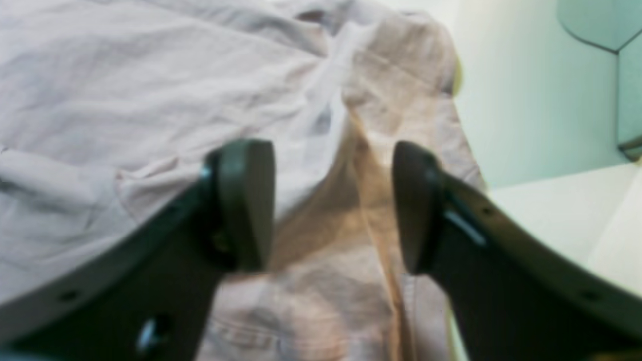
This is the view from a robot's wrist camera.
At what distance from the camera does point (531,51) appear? 26.6 centimetres
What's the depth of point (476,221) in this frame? 7.1 centimetres
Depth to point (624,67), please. 25.5 centimetres
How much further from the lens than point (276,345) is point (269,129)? 4.3 centimetres
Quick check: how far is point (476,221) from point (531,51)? 27.2 centimetres
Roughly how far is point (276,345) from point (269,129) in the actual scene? 14.0 centimetres
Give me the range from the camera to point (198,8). 25.2 centimetres
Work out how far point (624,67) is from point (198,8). 35.5 centimetres
